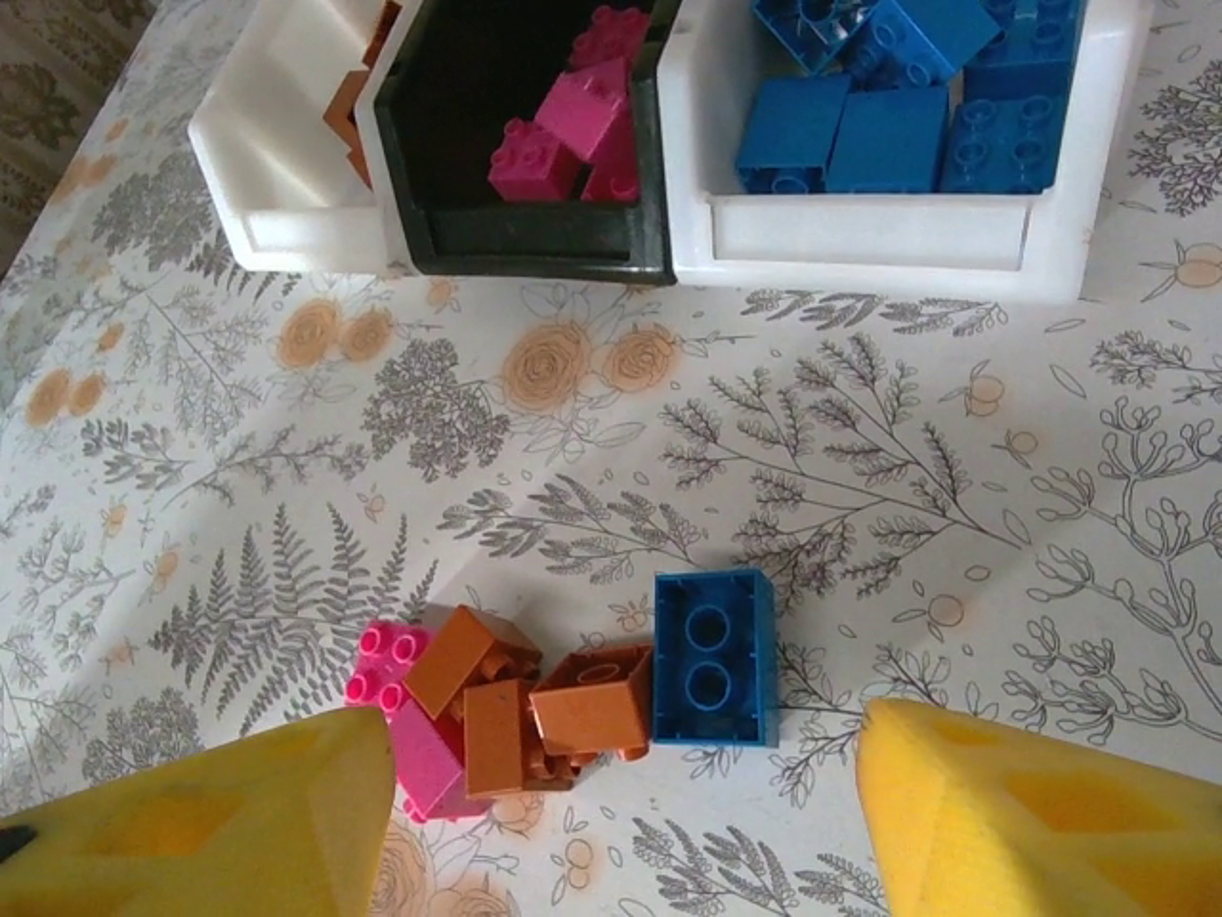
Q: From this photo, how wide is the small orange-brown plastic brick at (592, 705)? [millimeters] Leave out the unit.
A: 32
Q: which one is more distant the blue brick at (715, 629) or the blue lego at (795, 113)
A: blue lego
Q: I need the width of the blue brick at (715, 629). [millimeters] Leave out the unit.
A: 35
